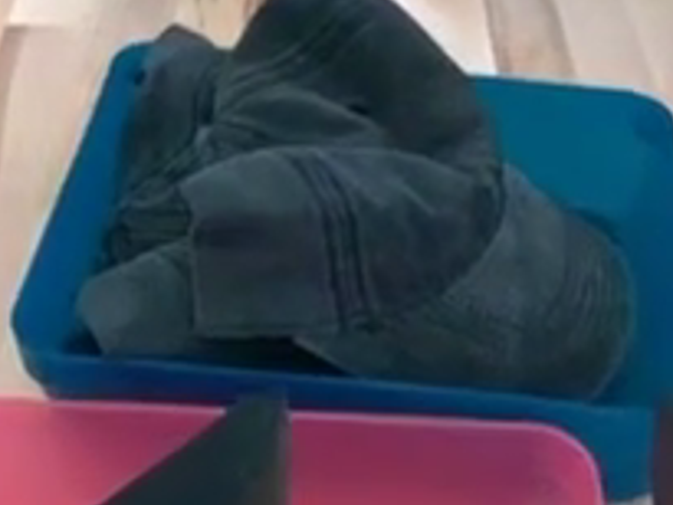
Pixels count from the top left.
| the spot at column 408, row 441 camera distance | 0.355 meters. |
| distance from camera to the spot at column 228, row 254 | 0.352 meters. |
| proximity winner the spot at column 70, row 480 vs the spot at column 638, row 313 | The spot at column 70, row 480. |
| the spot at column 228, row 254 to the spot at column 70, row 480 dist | 0.099 meters. |
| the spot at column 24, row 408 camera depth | 0.346 meters. |
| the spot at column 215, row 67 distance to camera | 0.460 meters. |
